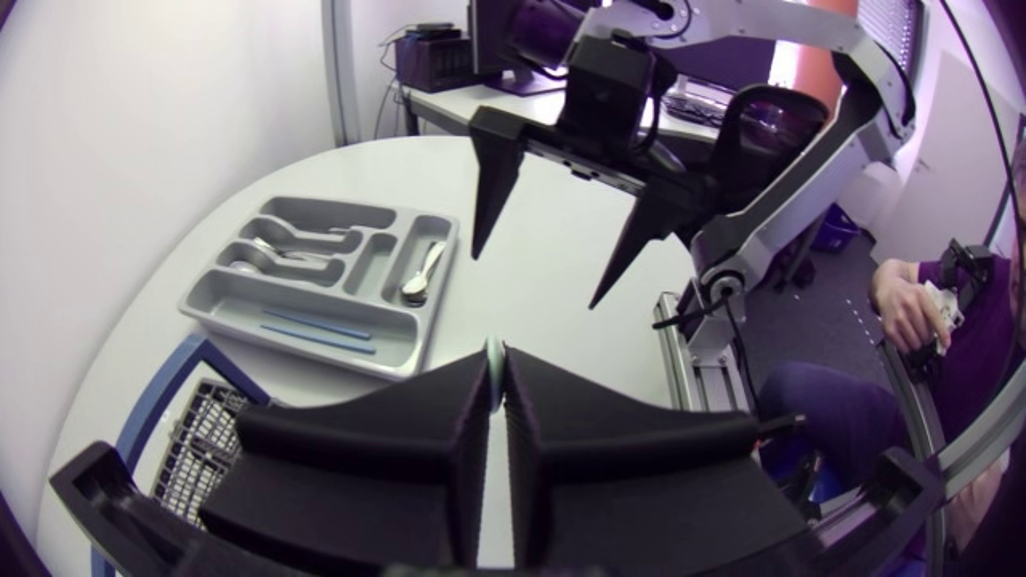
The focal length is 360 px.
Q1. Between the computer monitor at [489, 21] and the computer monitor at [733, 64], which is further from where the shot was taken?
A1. the computer monitor at [733, 64]

